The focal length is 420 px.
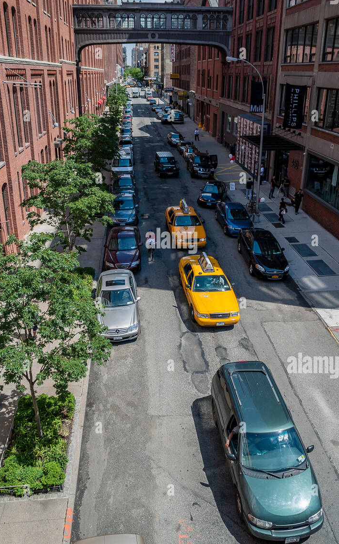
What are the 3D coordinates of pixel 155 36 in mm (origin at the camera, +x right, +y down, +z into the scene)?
(-1511, -26144, 46506)

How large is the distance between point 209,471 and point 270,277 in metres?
10.6

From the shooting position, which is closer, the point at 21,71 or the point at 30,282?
the point at 30,282

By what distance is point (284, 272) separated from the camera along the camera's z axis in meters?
18.9

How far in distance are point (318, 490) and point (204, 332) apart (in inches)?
291

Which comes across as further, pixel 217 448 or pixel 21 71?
pixel 21 71

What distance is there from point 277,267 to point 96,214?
11.9 meters

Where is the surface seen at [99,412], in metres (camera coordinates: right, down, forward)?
(-1.94, 3.90, 11.91)

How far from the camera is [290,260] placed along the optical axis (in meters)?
21.4

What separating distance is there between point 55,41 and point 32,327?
32936 mm

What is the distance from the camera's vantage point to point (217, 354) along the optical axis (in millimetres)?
14287

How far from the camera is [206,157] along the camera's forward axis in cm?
3790

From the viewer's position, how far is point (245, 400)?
33.5 feet

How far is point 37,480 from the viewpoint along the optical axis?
31.1 ft

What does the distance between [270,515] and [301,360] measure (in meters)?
6.46

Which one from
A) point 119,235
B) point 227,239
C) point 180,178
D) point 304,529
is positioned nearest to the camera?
point 304,529

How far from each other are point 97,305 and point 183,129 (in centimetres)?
5928

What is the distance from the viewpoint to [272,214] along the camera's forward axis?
27.9m

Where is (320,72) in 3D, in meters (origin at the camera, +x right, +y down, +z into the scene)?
(8.93, -11.84, 24.84)

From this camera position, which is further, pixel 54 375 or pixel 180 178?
pixel 180 178

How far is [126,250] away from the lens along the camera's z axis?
1990cm

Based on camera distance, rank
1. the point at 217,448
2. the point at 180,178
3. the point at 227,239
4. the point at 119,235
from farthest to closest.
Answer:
the point at 180,178
the point at 227,239
the point at 119,235
the point at 217,448

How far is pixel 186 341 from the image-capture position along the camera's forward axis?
15.0 metres
